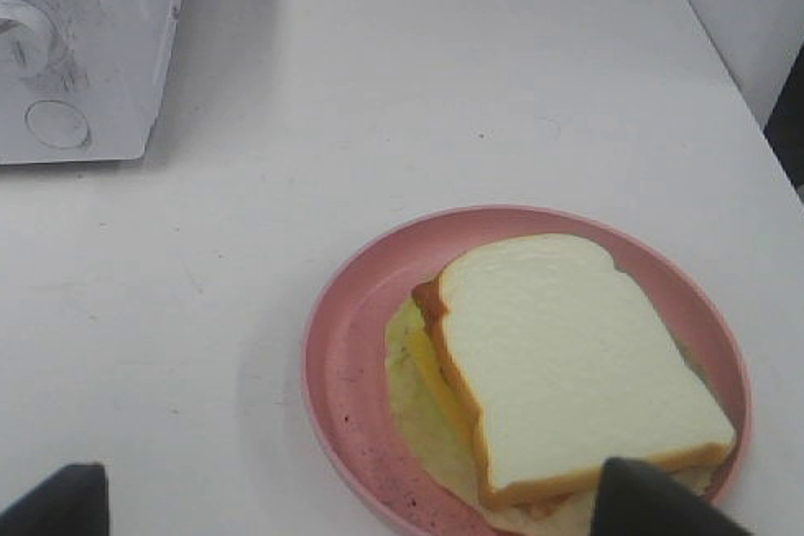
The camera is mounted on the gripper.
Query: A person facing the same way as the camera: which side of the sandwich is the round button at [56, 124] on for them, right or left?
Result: Left
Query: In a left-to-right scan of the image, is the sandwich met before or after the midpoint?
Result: After
